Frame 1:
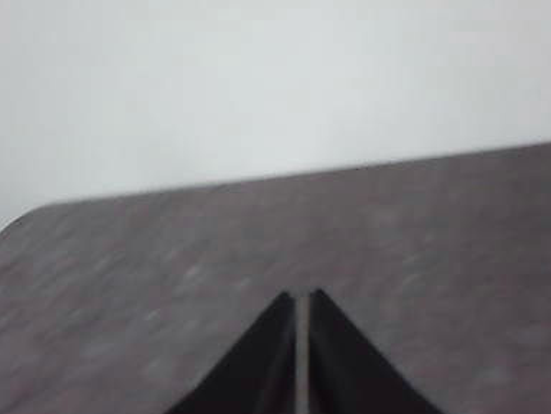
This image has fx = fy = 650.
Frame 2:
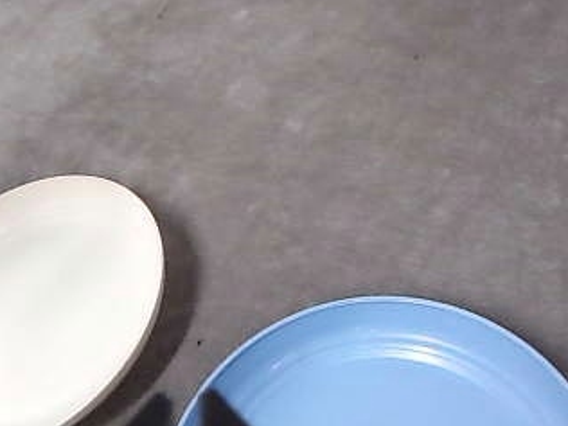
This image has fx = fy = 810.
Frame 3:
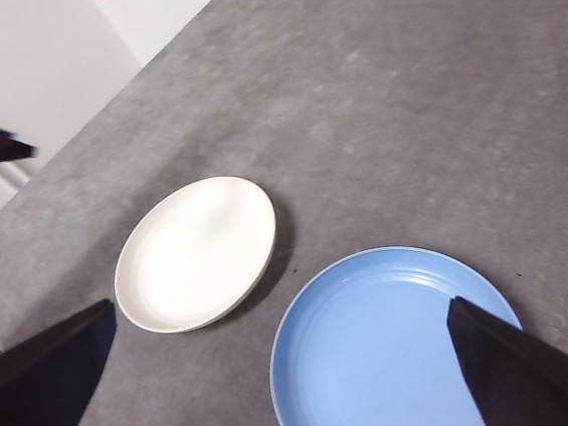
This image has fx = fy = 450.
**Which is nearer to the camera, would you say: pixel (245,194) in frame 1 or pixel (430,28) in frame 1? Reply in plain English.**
Pixel (430,28) in frame 1 is nearer.

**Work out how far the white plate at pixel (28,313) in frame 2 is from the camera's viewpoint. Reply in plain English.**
I'd estimate 50.6 cm.

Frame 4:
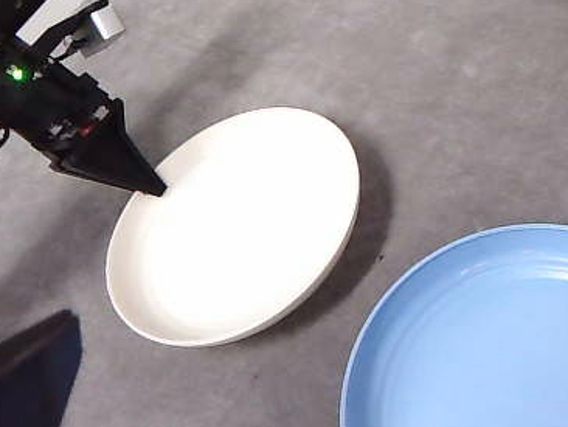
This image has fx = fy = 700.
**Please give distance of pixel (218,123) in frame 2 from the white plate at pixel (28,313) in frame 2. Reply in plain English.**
Roughly 18.6 cm.

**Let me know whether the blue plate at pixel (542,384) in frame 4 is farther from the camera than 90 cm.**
nope

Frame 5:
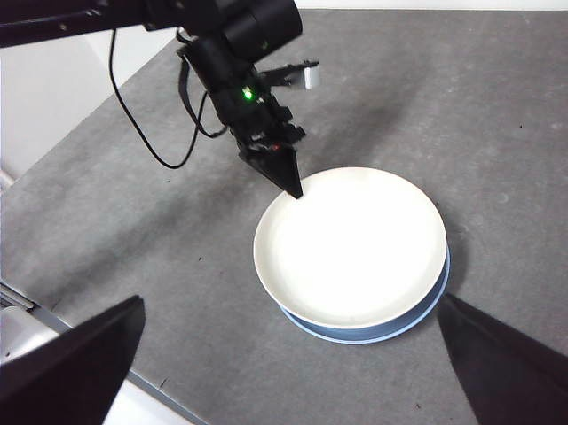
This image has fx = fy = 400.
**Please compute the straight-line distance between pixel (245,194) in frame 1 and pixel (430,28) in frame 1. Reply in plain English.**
About 32.7 cm, straight-line.

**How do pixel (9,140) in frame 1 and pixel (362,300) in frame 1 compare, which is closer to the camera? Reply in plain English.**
Pixel (362,300) in frame 1 is the nearer one.

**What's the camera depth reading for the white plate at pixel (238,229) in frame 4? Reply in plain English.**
Somewhere near 51.3 cm.

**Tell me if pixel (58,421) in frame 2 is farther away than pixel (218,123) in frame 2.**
nope

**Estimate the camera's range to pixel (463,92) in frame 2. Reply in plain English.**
It's roughly 52.1 cm from the lens.

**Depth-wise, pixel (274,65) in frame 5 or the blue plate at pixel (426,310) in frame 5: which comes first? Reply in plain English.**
Should be the blue plate at pixel (426,310) in frame 5.

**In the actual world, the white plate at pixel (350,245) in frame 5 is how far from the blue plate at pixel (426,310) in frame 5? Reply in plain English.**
I'd say 10.8 cm.

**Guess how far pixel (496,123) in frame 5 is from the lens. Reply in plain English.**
Close to 54.5 cm.

